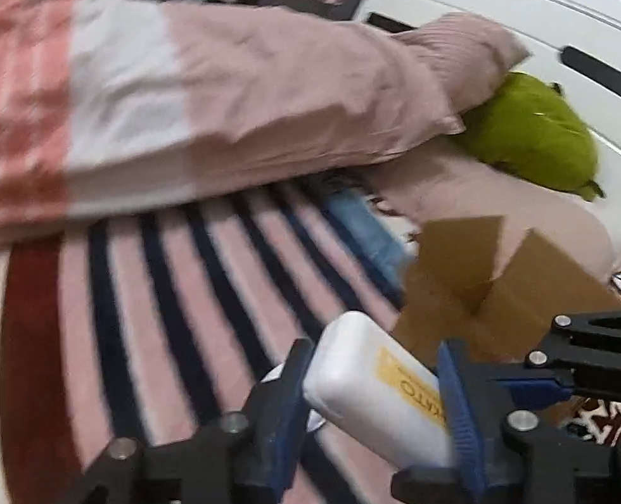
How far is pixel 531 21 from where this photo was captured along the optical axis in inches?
30.92

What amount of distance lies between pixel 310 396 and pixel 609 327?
0.449ft

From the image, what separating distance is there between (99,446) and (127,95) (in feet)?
1.27

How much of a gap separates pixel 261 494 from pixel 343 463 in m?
0.27

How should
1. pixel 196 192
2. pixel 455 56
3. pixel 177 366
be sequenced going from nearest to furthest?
1. pixel 177 366
2. pixel 196 192
3. pixel 455 56

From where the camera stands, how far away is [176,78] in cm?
45.5

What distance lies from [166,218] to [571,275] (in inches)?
19.44

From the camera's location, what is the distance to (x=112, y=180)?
1.390 feet

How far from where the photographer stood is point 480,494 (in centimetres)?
6.4

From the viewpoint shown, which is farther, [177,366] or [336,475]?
[177,366]

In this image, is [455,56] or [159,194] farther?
[455,56]

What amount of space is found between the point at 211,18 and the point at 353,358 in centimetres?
63.4

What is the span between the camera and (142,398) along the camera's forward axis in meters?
0.30

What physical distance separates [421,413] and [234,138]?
454mm

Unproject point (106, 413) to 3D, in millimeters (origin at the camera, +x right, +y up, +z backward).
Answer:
(-177, -133, -275)

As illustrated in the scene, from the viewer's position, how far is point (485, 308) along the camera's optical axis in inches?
15.45

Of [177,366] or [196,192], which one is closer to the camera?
[177,366]

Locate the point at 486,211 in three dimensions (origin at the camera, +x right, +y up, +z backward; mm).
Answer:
(280, 65, -575)

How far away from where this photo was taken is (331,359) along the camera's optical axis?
100 millimetres

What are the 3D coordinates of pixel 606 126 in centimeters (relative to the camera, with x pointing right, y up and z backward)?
(66.2, 29.2, -66.1)

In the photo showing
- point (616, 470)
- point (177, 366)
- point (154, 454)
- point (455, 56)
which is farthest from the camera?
point (455, 56)

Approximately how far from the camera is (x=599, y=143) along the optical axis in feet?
2.24

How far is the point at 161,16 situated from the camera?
1.649ft
